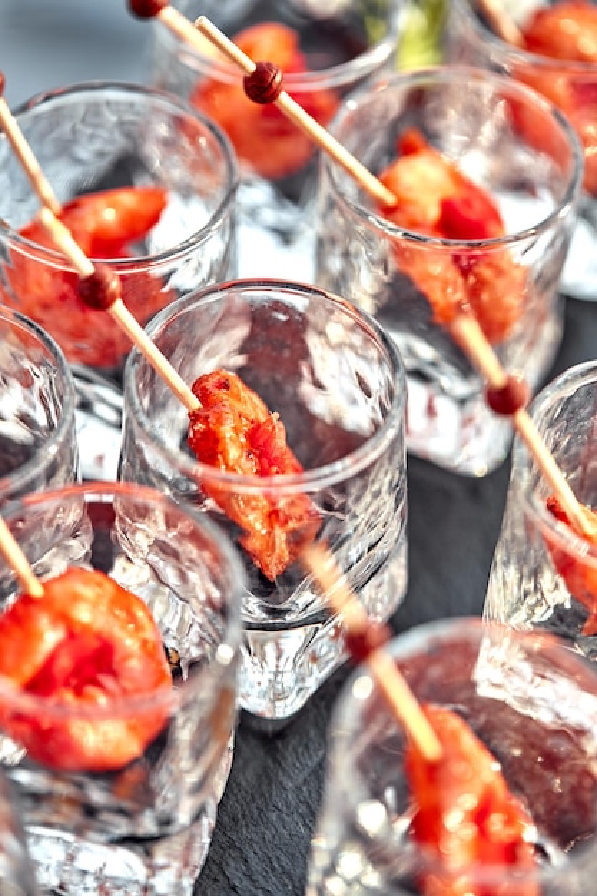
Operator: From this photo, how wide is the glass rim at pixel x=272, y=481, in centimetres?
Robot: 4.5 centimetres
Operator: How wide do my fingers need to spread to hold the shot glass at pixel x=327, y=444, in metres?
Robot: 0.048 metres
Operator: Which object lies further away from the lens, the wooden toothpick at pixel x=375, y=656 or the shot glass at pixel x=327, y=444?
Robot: the shot glass
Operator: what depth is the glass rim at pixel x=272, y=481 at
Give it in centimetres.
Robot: 35.8 centimetres
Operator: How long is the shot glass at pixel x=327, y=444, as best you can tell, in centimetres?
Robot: 7.0 centimetres
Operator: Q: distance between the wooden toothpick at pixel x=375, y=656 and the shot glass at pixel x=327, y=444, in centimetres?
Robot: 9.1 centimetres
